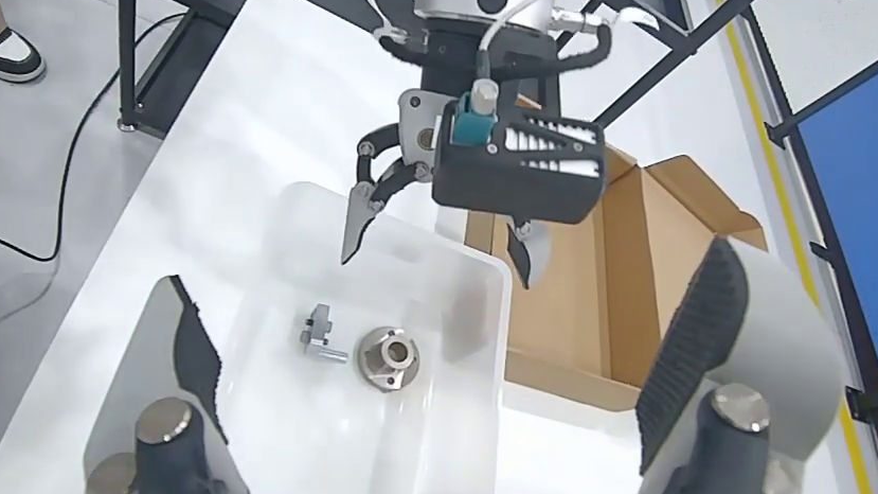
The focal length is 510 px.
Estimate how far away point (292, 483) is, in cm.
36.2
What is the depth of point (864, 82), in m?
1.907
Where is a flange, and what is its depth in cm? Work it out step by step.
Pixel: (389, 357)
Opposite edges: (370, 331), (405, 385)
Size in the image = √((405 - 370)² + (385 - 331)²) = 64 px
True size ≈ 5.3 cm
Depth = focal length × true size / size in the image = 510 × 5.3 / 64 = 42.2 cm
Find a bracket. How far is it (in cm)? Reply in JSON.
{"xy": [321, 336], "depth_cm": 40.3}
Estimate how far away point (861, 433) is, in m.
1.642
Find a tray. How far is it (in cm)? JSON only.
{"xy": [440, 472], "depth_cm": 39.7}
